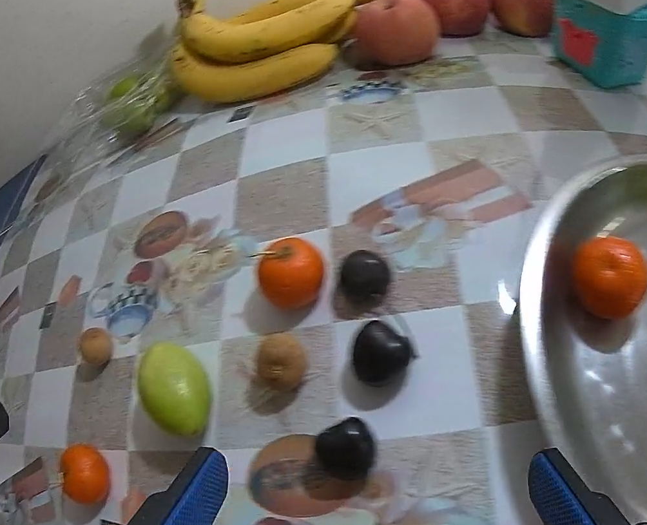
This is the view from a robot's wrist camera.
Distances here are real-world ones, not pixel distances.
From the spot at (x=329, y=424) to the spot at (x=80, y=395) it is 18.4cm.
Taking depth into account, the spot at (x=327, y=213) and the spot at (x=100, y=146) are 35.0cm apart.
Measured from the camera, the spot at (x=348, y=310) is 19.9cm away.
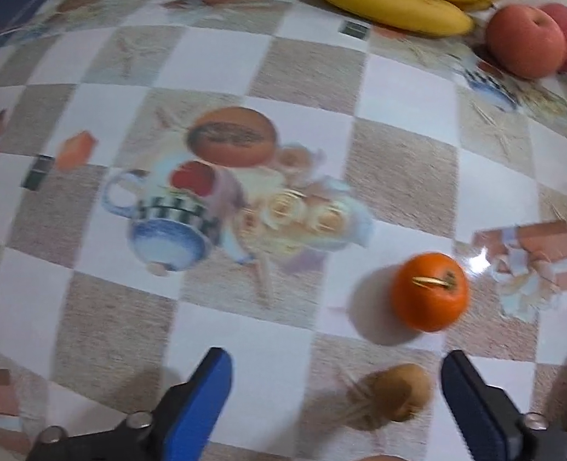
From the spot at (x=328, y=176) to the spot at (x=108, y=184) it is 12.2cm.
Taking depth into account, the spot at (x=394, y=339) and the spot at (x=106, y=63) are 25.9cm apart.
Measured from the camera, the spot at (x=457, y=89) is 19.9cm away.
